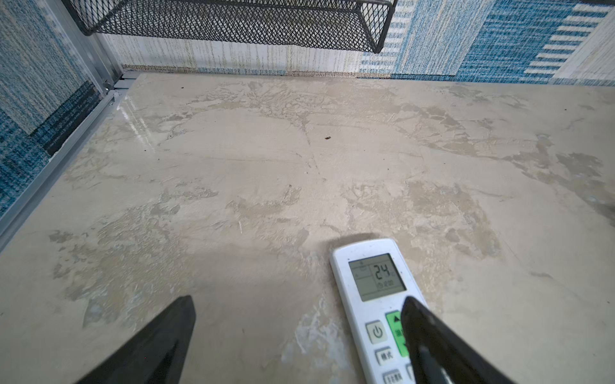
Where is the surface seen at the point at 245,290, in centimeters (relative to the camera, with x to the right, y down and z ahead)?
(-3.8, 7.4, 16.3)

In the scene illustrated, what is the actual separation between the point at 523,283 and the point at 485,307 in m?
0.05

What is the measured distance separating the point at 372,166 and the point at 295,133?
101 mm

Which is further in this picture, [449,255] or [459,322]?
[449,255]

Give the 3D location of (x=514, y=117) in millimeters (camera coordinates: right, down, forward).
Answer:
(334, -96, 325)

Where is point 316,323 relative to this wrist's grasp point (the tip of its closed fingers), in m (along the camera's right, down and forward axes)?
(0.016, 0.041, 0.058)

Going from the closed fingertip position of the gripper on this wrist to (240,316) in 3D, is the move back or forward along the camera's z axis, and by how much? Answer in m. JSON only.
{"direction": "forward", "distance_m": 0.058}

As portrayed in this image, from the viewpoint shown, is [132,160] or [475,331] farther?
[132,160]

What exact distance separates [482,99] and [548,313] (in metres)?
0.32

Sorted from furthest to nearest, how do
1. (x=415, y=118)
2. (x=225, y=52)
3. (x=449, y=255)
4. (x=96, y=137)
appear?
(x=225, y=52) → (x=415, y=118) → (x=96, y=137) → (x=449, y=255)

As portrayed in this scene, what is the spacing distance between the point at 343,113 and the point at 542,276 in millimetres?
253

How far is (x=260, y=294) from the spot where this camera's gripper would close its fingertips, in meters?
0.08

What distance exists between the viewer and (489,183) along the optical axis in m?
0.24

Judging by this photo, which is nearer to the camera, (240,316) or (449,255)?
(240,316)

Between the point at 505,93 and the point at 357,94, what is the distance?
0.871 ft

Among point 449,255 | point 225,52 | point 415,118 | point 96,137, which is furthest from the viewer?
point 225,52

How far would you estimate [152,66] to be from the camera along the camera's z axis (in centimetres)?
37.0

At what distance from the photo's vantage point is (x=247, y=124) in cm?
28.2

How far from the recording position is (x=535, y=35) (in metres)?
0.38

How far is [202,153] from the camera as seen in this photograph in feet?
0.81

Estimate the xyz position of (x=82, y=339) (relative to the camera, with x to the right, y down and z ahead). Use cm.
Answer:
(-13.8, 9.4, 14.0)

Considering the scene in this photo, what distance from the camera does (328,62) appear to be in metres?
0.39

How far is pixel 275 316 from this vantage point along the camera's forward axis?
153mm

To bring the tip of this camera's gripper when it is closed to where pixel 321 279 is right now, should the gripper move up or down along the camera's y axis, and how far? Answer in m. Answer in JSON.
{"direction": "down", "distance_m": 0.019}

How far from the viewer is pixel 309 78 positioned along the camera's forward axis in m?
0.36

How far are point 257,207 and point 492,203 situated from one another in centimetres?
24.4

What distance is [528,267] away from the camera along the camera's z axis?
0.18 m
